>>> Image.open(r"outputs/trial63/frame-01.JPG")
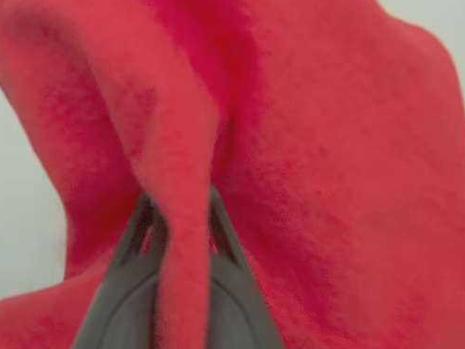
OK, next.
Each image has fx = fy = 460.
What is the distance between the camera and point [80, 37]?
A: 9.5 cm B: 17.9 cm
A
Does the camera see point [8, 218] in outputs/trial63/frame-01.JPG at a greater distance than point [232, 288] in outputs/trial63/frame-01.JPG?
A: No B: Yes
B
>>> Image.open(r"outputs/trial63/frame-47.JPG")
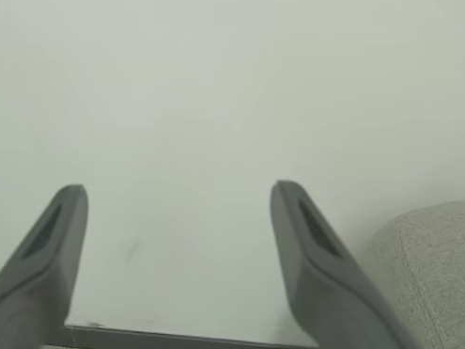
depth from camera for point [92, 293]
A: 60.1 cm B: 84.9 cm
A
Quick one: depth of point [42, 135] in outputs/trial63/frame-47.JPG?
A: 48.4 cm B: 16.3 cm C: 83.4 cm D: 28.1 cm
A
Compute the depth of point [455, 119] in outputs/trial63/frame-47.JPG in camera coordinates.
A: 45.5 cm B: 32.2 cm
A
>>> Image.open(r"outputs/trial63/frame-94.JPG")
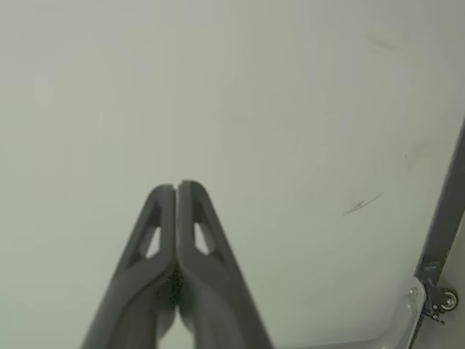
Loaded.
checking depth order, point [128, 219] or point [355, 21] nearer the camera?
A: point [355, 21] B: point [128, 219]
A
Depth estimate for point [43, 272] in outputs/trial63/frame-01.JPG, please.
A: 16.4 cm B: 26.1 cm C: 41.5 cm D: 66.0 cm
D
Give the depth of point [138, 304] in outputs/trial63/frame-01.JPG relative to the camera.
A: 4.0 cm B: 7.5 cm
B
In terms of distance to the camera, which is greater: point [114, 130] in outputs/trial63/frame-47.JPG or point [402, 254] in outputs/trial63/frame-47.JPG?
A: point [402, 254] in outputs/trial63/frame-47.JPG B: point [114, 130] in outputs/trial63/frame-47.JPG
B
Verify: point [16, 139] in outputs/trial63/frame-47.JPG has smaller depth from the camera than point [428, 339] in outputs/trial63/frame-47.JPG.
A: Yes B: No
B
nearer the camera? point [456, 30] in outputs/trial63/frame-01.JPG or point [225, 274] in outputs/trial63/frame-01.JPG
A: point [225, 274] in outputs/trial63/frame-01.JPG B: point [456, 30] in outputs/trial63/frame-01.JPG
A
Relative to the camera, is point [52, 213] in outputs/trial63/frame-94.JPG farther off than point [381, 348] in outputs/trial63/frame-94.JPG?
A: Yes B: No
B
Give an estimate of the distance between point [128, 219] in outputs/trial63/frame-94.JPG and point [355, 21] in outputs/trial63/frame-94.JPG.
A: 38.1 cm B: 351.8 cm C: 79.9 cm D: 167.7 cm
A
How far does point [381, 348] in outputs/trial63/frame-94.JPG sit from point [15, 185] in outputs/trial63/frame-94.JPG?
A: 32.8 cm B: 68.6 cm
B
